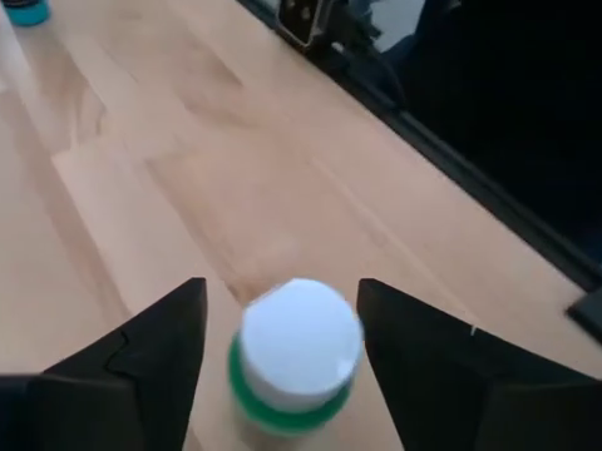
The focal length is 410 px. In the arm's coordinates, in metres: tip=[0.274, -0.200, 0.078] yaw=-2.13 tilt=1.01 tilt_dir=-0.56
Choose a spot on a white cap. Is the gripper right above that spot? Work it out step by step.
White cap: at (321, 320)
Where the gripper would land: (271, 391)
Error right in the picture ≈ 0.006 m
Error up in the picture ≈ -0.013 m (measured in the arm's xy plane; from this camera angle, the point appears above the landing spot)
Picture right, in the arm's axes = (cos(yaw), sin(yaw)) = (cos(-2.13), sin(-2.13)) = (-0.531, -0.848)
Picture up, in the arm's axes = (-sin(yaw), cos(yaw)) = (0.848, -0.531)
Move = error right × picture right + error up × picture up = 0.006 × (-0.531, -0.848) + (-0.013) × (0.848, -0.531) = (-0.014, 0.002) m
Target = tip + move = (0.274, -0.200) + (-0.014, 0.002) = (0.260, -0.198) m
Length of the move = √((-0.014)² + 0.002²) = 0.014 m
Lined up (within 0.02 m)? 0.014 < 0.02, so yes
